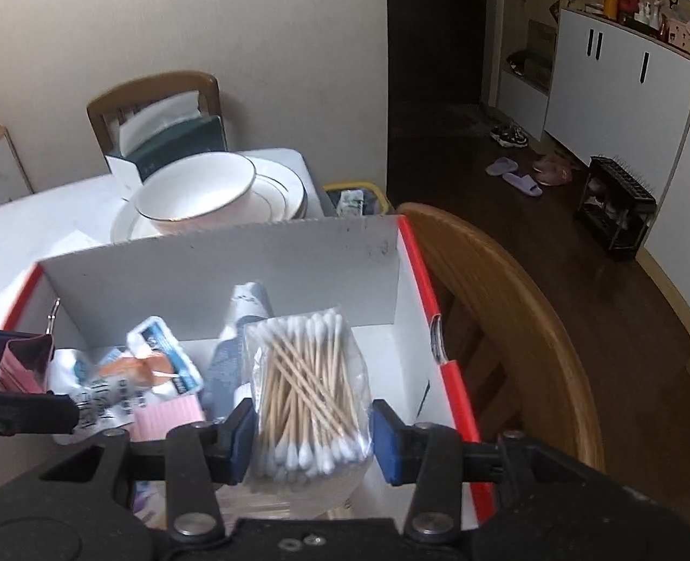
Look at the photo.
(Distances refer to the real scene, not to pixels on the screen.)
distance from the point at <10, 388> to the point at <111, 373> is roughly 4.4 in
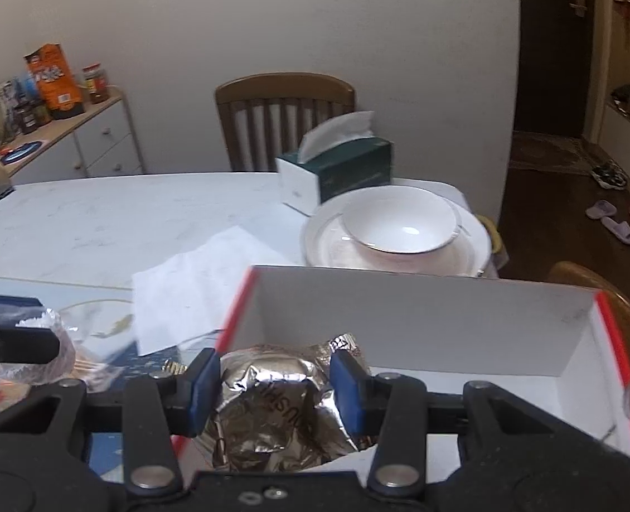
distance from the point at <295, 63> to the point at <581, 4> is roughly 92.0 in
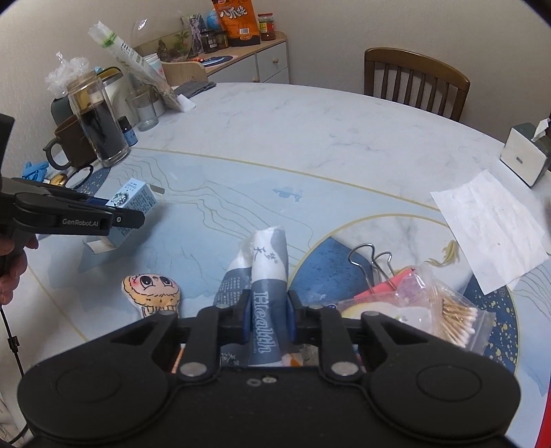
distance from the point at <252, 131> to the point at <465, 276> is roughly 14.4 in
